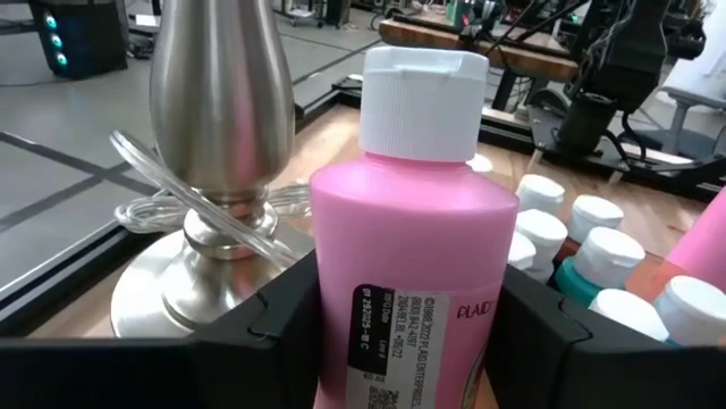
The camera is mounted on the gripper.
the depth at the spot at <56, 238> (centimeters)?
141.8
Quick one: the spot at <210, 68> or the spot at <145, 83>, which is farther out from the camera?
spot at <145, 83>
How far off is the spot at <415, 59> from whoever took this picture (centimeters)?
7.1
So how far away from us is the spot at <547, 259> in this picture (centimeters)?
19.2
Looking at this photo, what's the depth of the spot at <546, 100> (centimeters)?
67.0
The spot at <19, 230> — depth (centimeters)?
143.1
